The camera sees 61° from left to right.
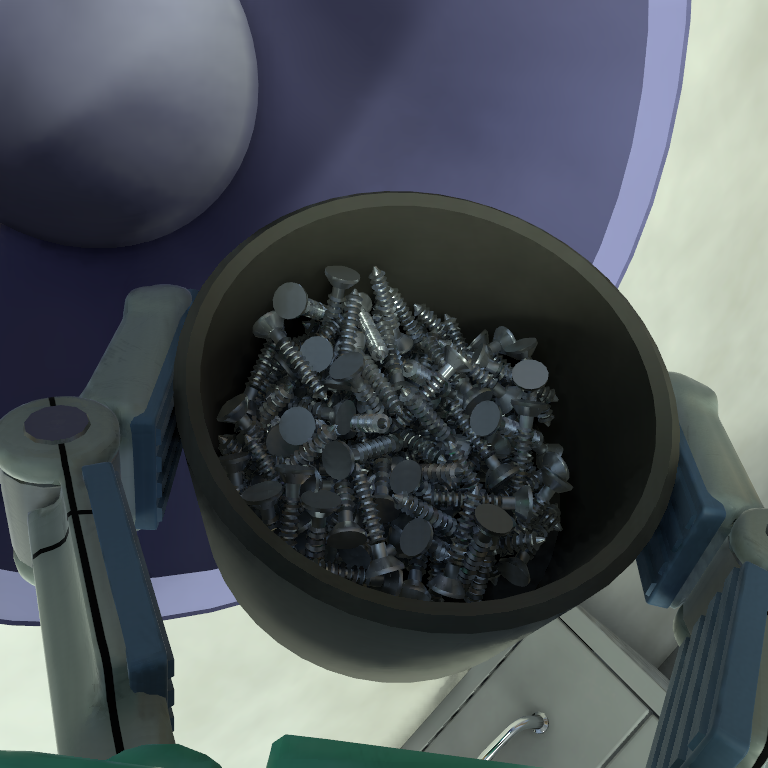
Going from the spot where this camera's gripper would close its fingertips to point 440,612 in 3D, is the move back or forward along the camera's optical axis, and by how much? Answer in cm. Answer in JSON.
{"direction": "back", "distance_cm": 4.0}

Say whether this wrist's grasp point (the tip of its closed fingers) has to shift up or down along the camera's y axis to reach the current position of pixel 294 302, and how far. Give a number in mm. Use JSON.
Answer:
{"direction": "up", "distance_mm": 19}

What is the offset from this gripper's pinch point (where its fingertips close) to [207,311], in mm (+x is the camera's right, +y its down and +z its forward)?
(-36, -15, -19)

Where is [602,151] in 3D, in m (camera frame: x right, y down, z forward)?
(0.066, -0.070, 0.196)

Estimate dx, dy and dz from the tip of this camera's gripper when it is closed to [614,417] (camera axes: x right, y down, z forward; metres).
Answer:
(0.037, 0.004, -0.001)

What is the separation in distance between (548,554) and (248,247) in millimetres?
89

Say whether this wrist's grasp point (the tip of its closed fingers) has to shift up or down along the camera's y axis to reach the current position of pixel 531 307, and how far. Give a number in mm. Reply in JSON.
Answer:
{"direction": "up", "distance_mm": 19}

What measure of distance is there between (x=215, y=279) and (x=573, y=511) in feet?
0.283

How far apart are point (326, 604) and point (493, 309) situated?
8.3 centimetres

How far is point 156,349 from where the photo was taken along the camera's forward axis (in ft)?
0.340

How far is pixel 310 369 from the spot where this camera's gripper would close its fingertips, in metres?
0.022

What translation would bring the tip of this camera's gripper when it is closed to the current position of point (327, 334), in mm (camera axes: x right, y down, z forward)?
(-19, -13, 9)

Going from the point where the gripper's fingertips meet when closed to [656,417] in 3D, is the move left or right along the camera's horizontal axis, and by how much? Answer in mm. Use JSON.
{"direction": "right", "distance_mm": 39}

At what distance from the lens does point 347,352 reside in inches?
5.18

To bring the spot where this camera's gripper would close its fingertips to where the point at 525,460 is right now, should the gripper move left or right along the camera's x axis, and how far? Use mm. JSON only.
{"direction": "right", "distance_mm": 22}

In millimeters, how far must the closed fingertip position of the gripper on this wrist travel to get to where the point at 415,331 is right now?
28

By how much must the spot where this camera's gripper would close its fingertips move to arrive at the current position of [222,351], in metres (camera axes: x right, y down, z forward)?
(-0.036, -0.009, -0.007)

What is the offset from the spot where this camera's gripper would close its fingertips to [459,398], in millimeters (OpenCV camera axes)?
(10, 1, 15)

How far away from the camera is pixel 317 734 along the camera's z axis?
0.669 meters

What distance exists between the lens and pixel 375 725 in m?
0.713
